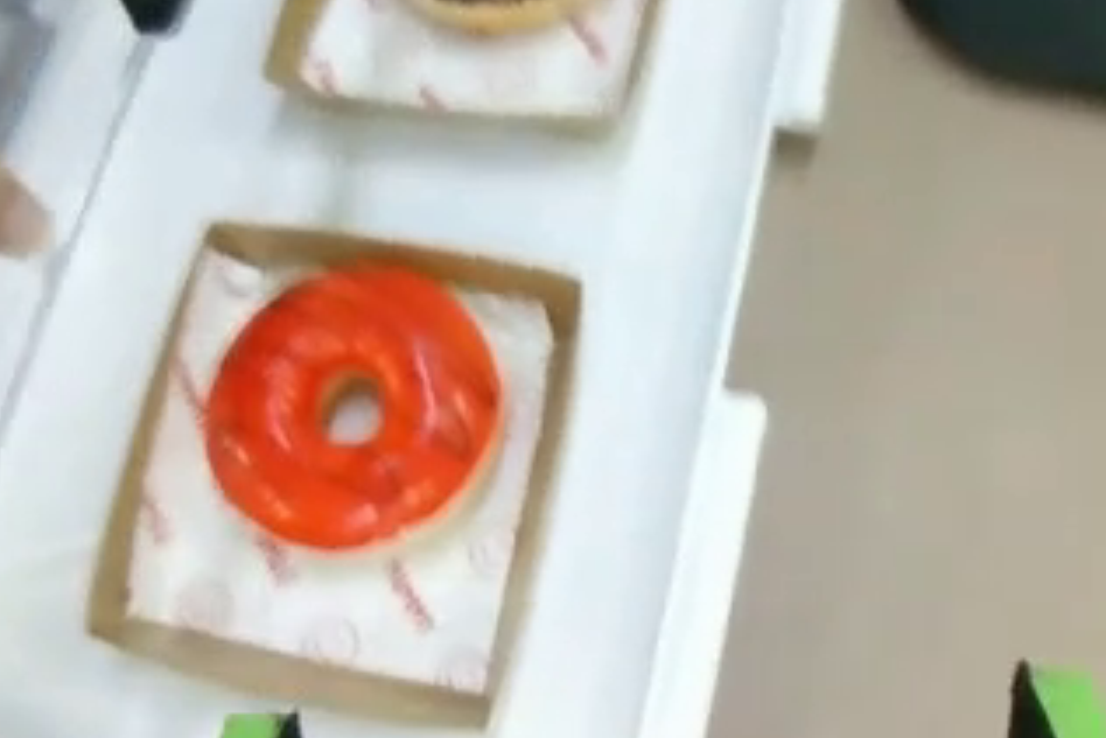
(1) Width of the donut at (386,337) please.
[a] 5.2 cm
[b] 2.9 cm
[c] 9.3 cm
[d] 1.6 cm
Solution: [c] 9.3 cm
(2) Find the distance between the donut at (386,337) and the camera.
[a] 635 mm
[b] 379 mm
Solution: [b] 379 mm
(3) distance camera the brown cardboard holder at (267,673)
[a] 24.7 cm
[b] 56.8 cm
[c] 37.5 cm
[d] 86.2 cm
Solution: [c] 37.5 cm
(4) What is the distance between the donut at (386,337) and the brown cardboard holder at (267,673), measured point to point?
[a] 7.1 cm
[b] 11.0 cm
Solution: [b] 11.0 cm
